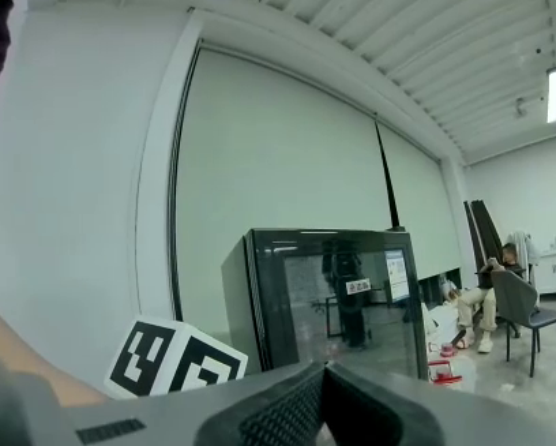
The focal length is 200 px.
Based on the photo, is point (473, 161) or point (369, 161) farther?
point (473, 161)

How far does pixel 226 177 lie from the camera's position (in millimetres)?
1096

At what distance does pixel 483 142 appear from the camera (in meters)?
2.525

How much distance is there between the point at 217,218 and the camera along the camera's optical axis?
101.3 centimetres

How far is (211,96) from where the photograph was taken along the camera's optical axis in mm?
1191

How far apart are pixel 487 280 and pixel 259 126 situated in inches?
110.97

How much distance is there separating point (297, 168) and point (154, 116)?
2.734 ft

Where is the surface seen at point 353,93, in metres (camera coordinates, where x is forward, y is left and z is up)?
(1.812, -0.676, 1.303)

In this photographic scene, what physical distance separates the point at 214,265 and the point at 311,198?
717 millimetres

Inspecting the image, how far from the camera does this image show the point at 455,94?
186.0cm

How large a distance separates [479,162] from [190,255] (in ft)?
15.426

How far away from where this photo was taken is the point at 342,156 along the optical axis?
158.9cm

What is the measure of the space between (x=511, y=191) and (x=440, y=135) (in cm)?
170.0

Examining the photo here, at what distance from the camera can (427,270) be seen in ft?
5.942

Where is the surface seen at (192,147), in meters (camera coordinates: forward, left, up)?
(1.057, 0.443, 0.388)

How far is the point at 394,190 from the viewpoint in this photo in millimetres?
1847

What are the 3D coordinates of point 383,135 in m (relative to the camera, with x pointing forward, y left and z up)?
(2.039, -1.115, 1.010)

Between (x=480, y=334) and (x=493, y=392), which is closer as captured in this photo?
(x=493, y=392)

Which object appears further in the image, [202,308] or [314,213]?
[314,213]

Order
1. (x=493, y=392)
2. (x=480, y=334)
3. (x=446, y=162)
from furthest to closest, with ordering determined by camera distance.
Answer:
(x=446, y=162) > (x=480, y=334) > (x=493, y=392)

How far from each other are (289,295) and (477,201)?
3.655 meters

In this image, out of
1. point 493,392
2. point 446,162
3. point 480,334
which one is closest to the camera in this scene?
point 493,392

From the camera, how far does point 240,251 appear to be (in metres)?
0.353
